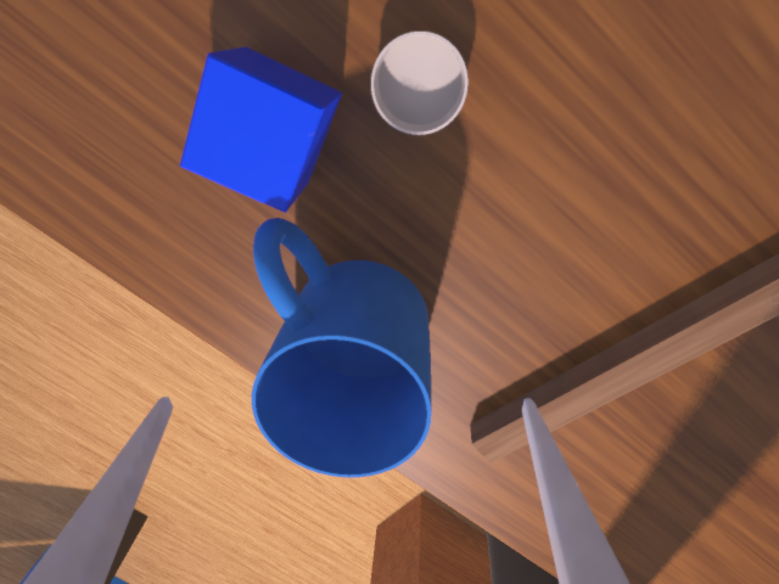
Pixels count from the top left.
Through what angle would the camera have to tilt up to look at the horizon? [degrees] ~62 deg
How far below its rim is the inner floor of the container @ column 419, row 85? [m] ~0.012 m
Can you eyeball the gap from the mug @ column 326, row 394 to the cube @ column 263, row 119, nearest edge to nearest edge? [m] ~0.007 m
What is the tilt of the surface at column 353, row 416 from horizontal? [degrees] ~89 deg
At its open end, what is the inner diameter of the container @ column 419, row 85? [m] ~0.034 m
